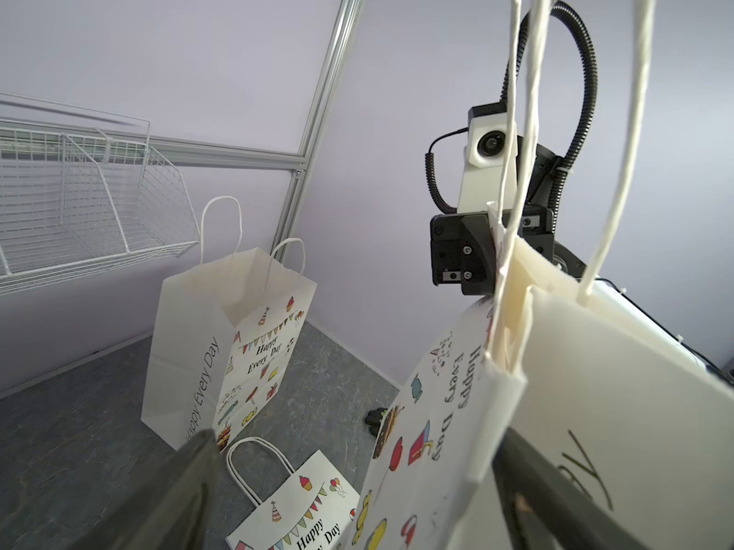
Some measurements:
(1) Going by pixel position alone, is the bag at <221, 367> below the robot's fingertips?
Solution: no
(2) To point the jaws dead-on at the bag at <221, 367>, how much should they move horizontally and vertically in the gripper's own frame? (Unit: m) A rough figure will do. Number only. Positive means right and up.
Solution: [-0.17, -0.21]
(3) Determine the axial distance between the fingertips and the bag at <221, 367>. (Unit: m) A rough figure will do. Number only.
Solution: 0.26
